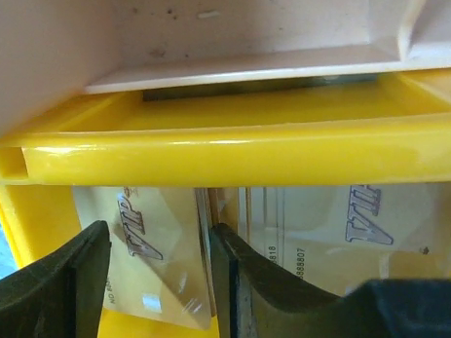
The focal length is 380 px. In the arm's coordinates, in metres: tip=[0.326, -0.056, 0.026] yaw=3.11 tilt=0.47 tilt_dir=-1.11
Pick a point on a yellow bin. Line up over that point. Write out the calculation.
Yellow bin: pixel (398, 127)
Where the gripper would land: (165, 225)
Error right in the picture ≈ 0.054 m
Error up in the picture ≈ 0.064 m
Picture right, in the arm's axes = (cos(yaw), sin(yaw)) = (cos(3.11), sin(3.11)) = (-1.000, 0.032)
Picture up, in the arm's axes = (-sin(yaw), cos(yaw)) = (-0.032, -1.000)
Move = error right × picture right + error up × picture up = 0.054 × (-1.000, 0.032) + 0.064 × (-0.032, -1.000) = (-0.056, -0.062) m
New position = tip + move = (0.326, -0.056) + (-0.056, -0.062) = (0.270, -0.118) m
Length of the move = √((-0.056)² + (-0.062)²) = 0.084 m
Lined up already (within 0.02 m)? 0.084 ≥ 0.02, so no
